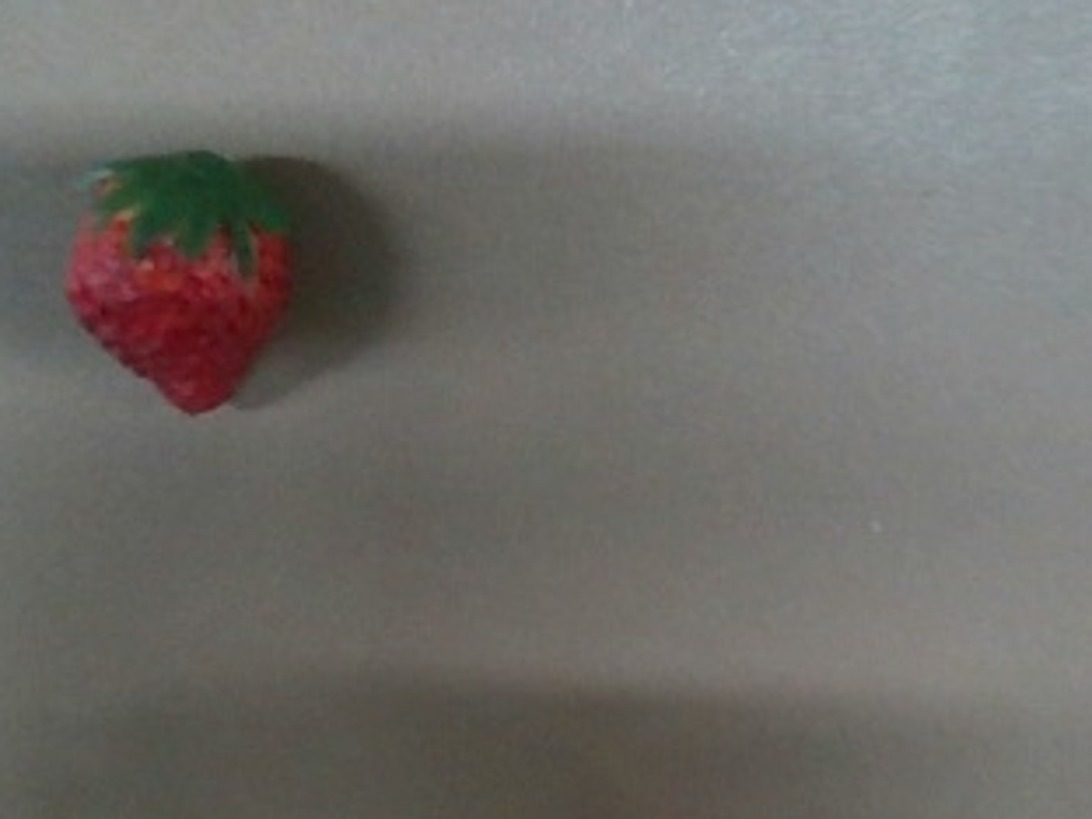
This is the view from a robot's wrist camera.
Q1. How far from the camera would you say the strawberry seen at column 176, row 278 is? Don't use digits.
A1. Eight inches

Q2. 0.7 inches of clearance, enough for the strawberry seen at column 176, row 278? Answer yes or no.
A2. No

